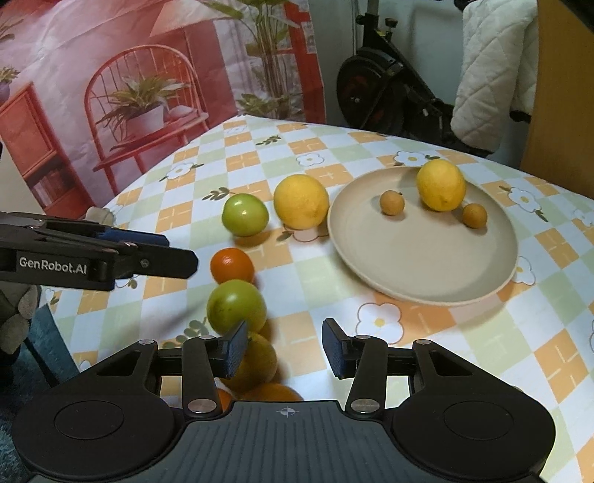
Query: camera to the spot at pixel (97, 335) distance pls
In centimetres, please. Tell me briefly.
Result: It's 24.5 cm away.
Query: I'd like the distance from the camera to the shallow beige oval plate at pixel (427, 268). In centimetres, please. Tell me briefly.
Result: 22.7 cm.
Query: So how far is the yellow lemon at pixel (441, 185) from the shallow beige oval plate at pixel (427, 268)? In centimetres, please. Tell me briefly.
Result: Best guess: 8.6 cm.
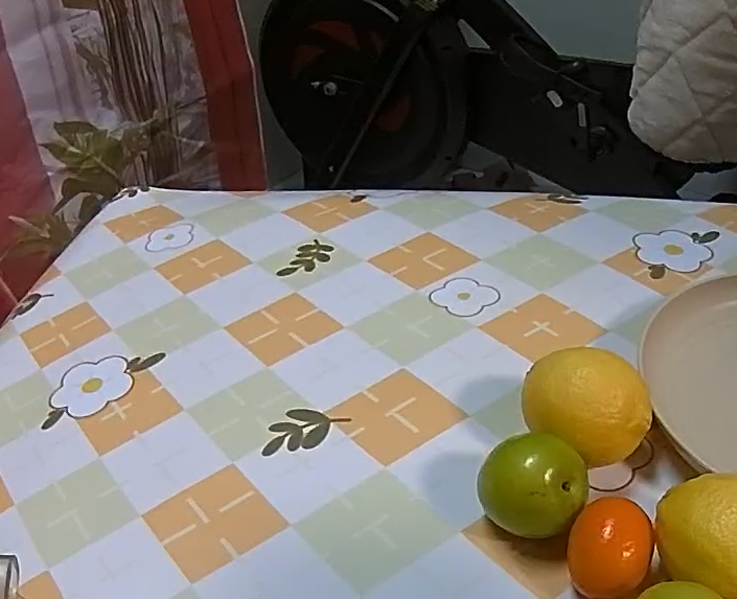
Query: camera to the exercise bike at pixel (421, 50) distance pls
In centimetres, please. Tell me briefly.
Result: It's 127.7 cm away.
Query: I'd like the distance from the camera to the spot at pixel (601, 168). In centimetres, please. Tell me briefly.
Result: 119.3 cm.
Query: So how far is the spot at pixel (601, 168) from the exercise bike at pixel (421, 50)? In centimetres, please. Tell me briefly.
Result: Best guess: 35.7 cm.
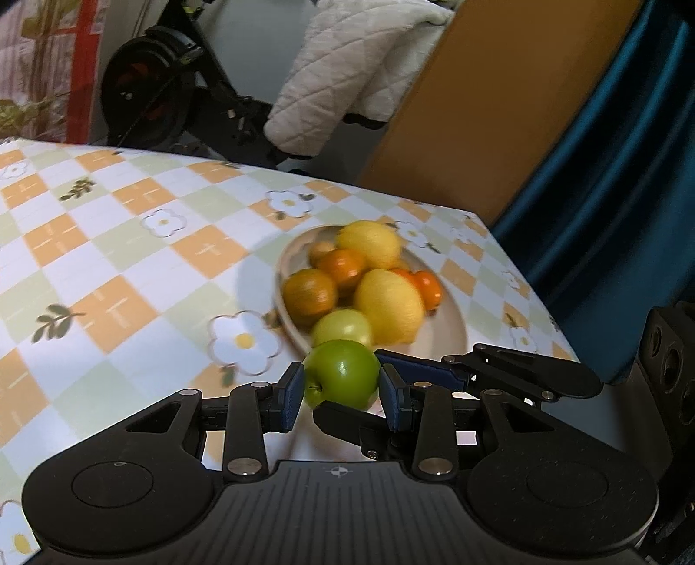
Query: camera to the spot at pixel (91, 229) distance pls
In centimetres, please. Tell me briefly.
Result: It's 23.0 cm away.
Query: I'd like the distance from the camera to the spot at pixel (112, 394). In centimetres, please. Tell me briefly.
Result: 16.4 cm.
Query: So how far is the spot at pixel (103, 97) from the spot at pixel (91, 229)? In centimetres, please. Tell me briefly.
Result: Best guess: 114.4 cm.
